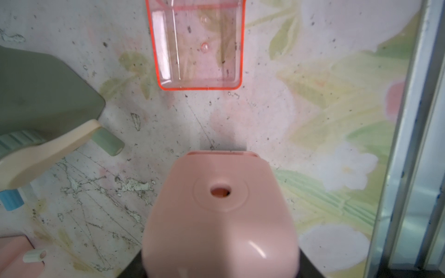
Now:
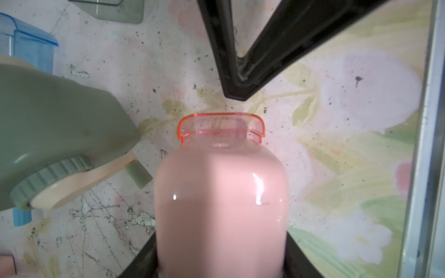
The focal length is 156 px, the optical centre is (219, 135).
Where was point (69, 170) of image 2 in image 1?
[10, 146]
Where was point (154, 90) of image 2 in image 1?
[105, 44]
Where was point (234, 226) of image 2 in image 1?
moved
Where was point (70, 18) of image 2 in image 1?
out of view
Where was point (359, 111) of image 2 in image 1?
[348, 28]
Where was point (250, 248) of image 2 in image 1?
moved
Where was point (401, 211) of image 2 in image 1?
[389, 136]
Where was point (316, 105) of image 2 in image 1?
[295, 29]
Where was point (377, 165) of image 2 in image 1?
[366, 91]
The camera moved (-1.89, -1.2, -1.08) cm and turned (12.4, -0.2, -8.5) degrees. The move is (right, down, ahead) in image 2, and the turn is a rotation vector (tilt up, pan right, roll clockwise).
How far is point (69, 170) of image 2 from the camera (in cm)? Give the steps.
Same point in image 1: (10, 146)
Lens distortion: small
Corrected for the turn = (10, 146) rotated by (-12.4, 0.2, 8.5) degrees = (6, 149)
Parallax in x = 6 - 69 = -63 px
Pixels from centre = 6 - 219 = -213 px
Depth = (focal length * move right - pixels from centre * move ahead) / parallax = (156 * (-1.89) - (-213) * (-1.08)) / (-63) = (-294.84 - 230.04) / (-63) = -524.88 / (-63) = 8.3 cm
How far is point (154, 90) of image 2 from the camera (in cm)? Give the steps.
Same point in image 1: (105, 44)
Lens distortion: small, but non-square pixels can throw off triangulation
Depth by eye ~ 14.1 cm
